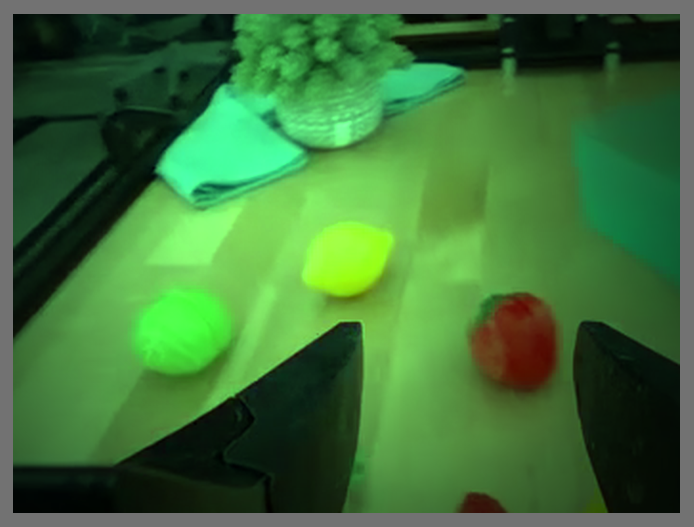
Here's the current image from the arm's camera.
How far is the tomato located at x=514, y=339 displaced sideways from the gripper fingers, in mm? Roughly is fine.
37 right
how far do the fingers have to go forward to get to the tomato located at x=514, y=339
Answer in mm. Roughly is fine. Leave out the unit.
169
